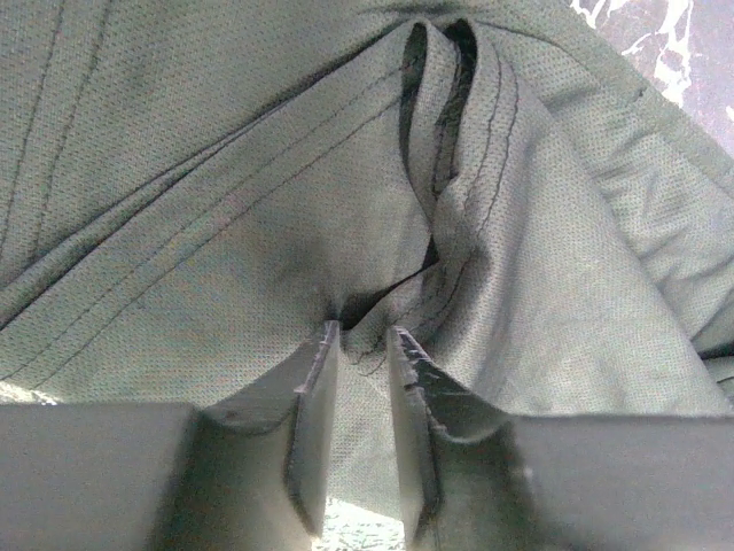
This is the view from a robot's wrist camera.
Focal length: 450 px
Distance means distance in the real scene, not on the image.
- the spot at (x=376, y=348) ↔ the spot at (x=116, y=386) distance: 82 mm
- measured distance the spot at (x=517, y=207) to the spot at (x=362, y=303): 58 mm
- camera depth of the spot at (x=116, y=386): 131 mm
- estimated 3D distance, the spot at (x=577, y=210) to the spot at (x=16, y=123): 155 mm
- distance from camera to the spot at (x=517, y=207): 136 mm
- the spot at (x=16, y=123) depth (from camera): 101 mm
- the spot at (x=376, y=348) z-depth: 156 mm
- the spot at (x=362, y=303) camera depth: 150 mm
